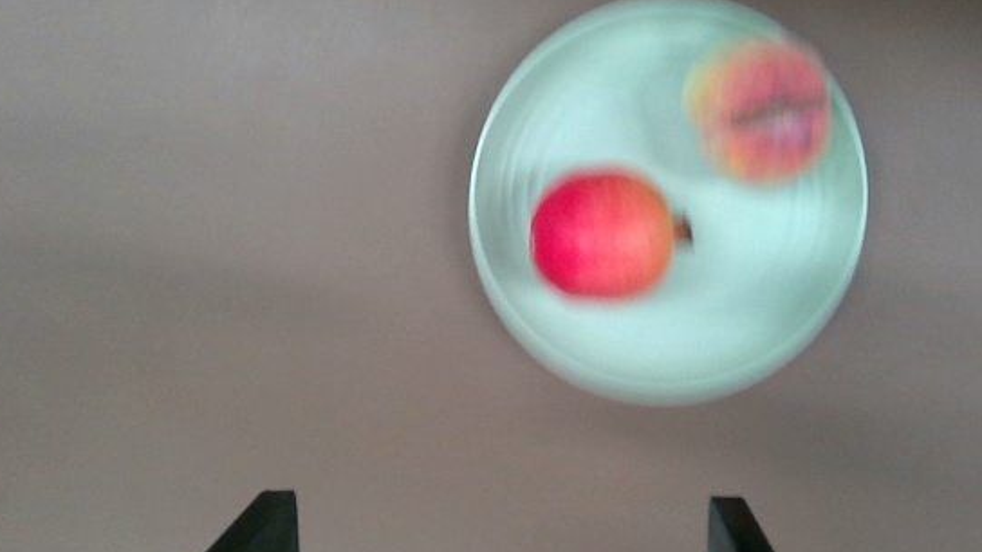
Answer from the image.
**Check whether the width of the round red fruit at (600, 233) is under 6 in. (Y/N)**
Y

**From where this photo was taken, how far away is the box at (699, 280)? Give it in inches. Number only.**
no box visible

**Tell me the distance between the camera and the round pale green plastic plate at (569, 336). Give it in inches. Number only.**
16.8

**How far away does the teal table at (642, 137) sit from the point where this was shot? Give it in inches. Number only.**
can't see any teal table

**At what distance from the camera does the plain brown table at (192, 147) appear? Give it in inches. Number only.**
16.8

